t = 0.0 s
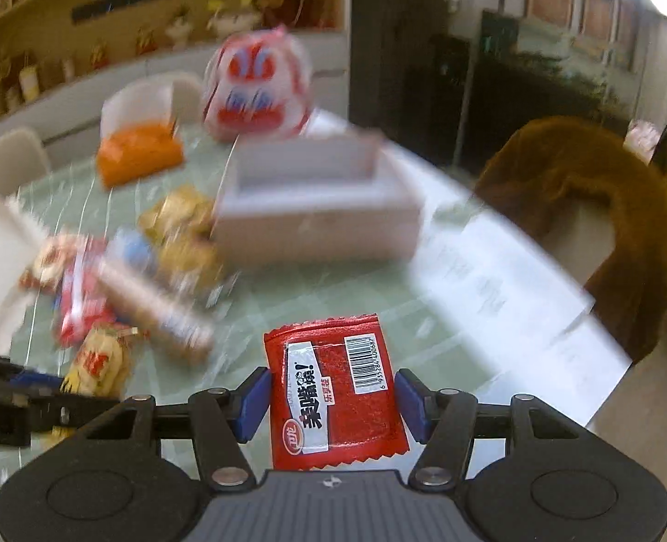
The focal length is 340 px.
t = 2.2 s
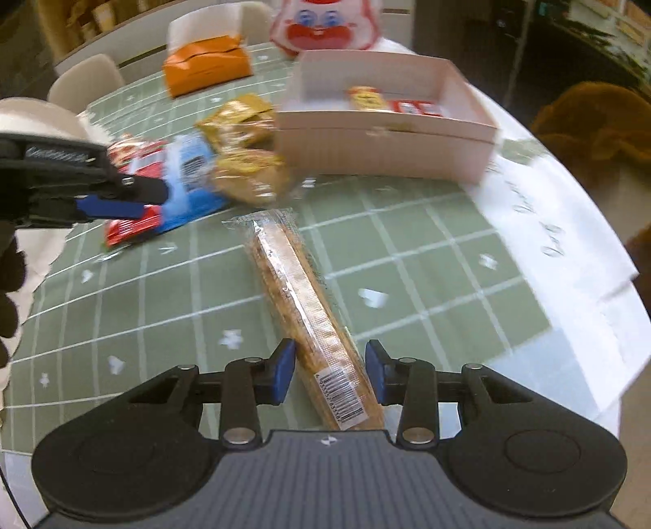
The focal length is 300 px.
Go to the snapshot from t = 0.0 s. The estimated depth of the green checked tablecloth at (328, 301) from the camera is 11.9 inches.
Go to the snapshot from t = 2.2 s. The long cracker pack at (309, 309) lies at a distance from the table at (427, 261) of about 4.6 inches.
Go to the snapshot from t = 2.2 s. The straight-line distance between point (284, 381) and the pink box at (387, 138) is 8.4 inches.
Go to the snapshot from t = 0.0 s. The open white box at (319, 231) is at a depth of 12.6 inches.
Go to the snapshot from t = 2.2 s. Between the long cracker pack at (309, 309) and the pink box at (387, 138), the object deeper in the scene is the pink box.
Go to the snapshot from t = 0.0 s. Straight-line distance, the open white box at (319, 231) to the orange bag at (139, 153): 15.3 inches.
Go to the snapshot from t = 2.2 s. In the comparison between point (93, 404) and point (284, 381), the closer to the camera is point (284, 381).
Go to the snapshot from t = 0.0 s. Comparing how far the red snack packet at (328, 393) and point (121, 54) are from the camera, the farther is point (121, 54).
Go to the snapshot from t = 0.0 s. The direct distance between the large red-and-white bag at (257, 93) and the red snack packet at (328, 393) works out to 22.4 inches.
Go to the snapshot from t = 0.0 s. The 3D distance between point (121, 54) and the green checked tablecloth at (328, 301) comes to 61.7 inches.
